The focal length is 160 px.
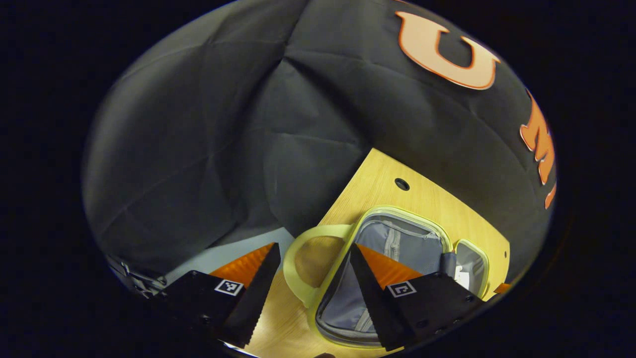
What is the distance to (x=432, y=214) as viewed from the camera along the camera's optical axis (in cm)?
35.7

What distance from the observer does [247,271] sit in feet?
0.270

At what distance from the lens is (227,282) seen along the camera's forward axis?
0.061 m

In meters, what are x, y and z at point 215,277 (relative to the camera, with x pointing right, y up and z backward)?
(-0.059, -0.063, -0.061)

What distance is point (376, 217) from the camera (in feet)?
0.869

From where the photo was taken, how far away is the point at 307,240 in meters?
0.216

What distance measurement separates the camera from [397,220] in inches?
10.57

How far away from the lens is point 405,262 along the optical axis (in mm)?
210

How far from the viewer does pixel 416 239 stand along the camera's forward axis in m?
0.247

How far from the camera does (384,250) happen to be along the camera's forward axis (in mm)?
228

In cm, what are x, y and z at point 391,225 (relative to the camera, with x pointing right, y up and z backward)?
(13.8, -9.2, -26.4)
